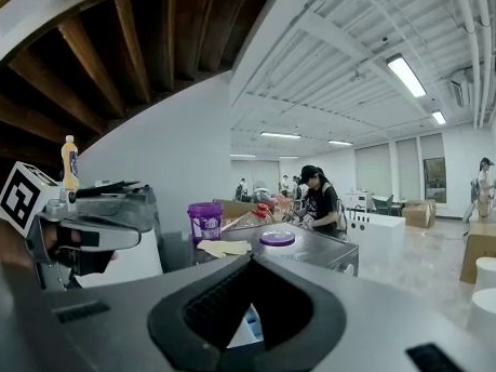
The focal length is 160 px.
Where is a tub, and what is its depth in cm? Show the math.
Position in the image: (204, 222)
Endpoints: (190, 223), (220, 223)
Span in the image = 220 - 190 = 30 px
Real span: about 13.7 cm
Depth = focal length * real span / span in the image = 160 * 13.7 / 30 = 73.1 cm
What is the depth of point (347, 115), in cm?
347.1
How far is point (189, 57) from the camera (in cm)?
125.8
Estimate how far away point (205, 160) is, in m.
1.809
